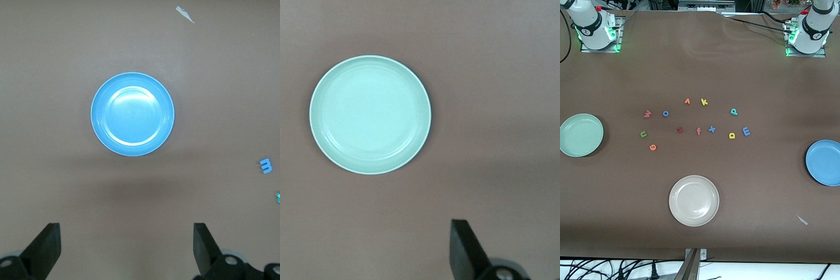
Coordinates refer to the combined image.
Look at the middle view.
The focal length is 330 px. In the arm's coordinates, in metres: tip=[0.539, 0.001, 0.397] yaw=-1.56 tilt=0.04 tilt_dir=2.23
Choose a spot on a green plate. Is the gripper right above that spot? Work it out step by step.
Green plate: at (370, 114)
Going straight down, the gripper lands at: (377, 108)
Gap right in the image: about -0.012 m
Gap up in the image: about -0.009 m
Image right, in the arm's axes = (cos(yaw), sin(yaw)) = (cos(-1.56), sin(-1.56)) = (0.011, -1.000)
Image up, in the arm's axes = (-sin(yaw), cos(yaw)) = (1.000, 0.011)
Move = gap right * image right + gap up * image up = -0.012 * (0.011, -1.000) + (-0.009) * (1.000, 0.011) = (-0.009, 0.012) m
Goal = tip + move = (0.539, 0.001) + (-0.009, 0.012) = (0.530, 0.013) m
Distance to move = sqrt((-0.009)^2 + 0.012^2) = 0.015 m
Lined up (within 0.02 m)? 0.015 < 0.02, so yes
